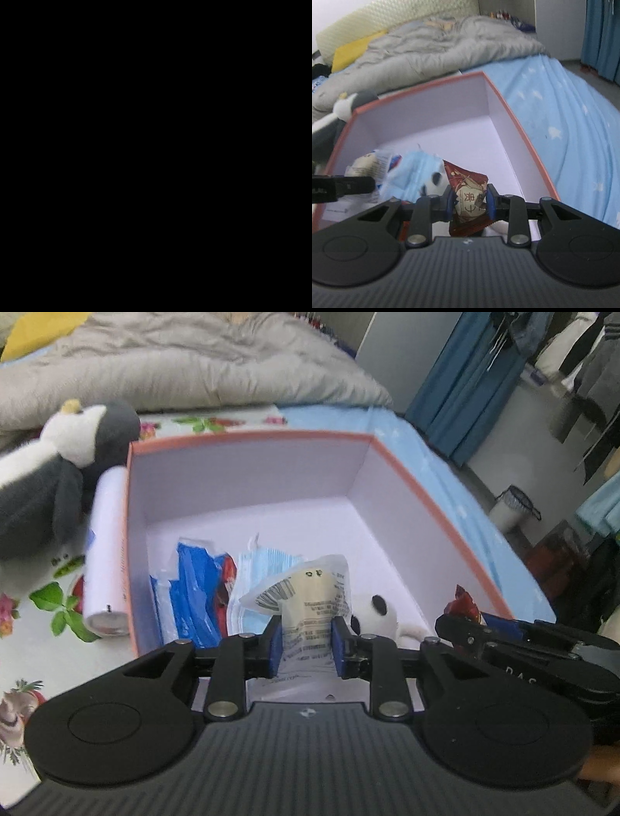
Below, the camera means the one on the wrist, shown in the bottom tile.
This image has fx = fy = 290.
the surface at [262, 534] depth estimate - 35.9 cm
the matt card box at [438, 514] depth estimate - 29.4 cm
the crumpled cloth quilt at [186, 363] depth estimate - 42.1 cm
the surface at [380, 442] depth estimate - 35.0 cm
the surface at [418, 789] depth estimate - 3.5 cm
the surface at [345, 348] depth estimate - 140.1 cm
